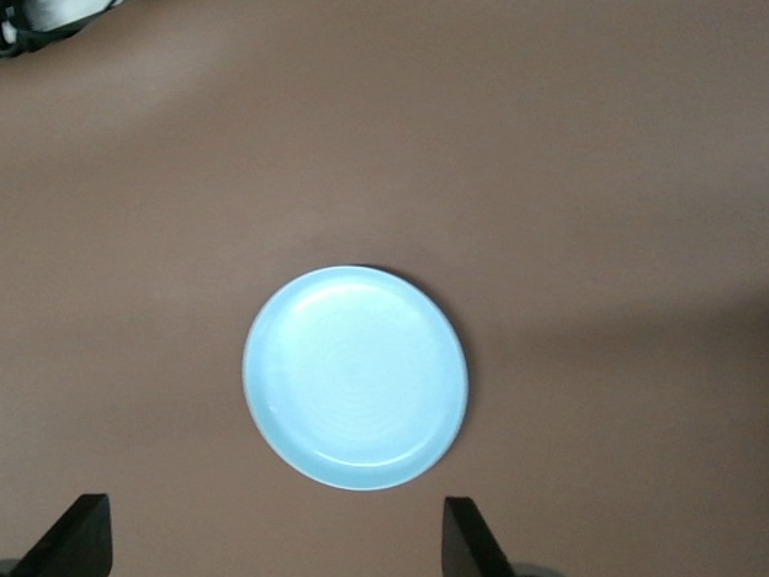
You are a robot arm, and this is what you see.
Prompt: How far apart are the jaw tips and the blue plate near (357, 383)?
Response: 30.5 cm

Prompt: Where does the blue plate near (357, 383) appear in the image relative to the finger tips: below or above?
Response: above

